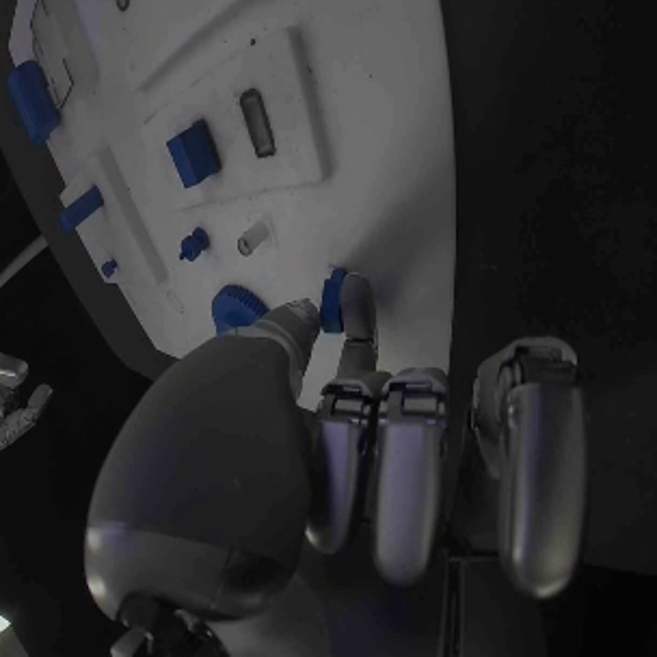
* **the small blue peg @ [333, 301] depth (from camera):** 4.9 inches
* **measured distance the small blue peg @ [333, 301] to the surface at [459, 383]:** 3.1 inches
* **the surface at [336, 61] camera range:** 3.5 inches
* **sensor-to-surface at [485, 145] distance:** 3.5 inches
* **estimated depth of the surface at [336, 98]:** 3.8 inches
